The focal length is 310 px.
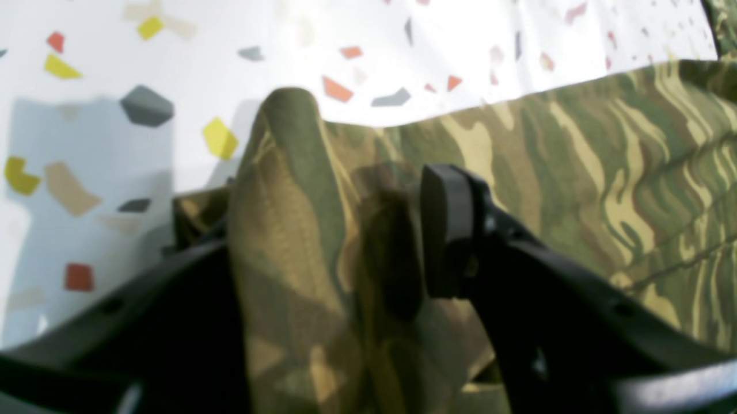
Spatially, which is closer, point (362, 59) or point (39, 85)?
point (39, 85)

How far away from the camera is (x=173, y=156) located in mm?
103

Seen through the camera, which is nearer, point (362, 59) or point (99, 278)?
point (99, 278)

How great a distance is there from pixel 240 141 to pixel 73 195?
5.1cm

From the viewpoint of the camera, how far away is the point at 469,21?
0.500 ft

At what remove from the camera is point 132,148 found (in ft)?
0.33

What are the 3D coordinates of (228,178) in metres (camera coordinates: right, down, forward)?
(-0.050, -0.011, 0.108)

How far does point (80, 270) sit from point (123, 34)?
0.08m

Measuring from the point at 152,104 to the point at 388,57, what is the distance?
0.300ft

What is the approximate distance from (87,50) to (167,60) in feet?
0.07

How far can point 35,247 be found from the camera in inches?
3.50

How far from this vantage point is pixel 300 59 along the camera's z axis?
0.396 ft

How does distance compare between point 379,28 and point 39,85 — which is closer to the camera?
point 39,85

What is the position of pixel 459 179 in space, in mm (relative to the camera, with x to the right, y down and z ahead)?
(23, -9, 87)

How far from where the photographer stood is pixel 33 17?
89 millimetres

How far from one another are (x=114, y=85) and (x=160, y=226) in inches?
1.85

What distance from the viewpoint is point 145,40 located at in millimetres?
102

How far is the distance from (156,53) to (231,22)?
0.03m

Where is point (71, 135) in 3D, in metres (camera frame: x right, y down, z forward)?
(-0.092, -0.022, 0.093)

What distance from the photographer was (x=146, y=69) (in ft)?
0.33

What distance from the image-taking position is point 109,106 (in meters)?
0.10
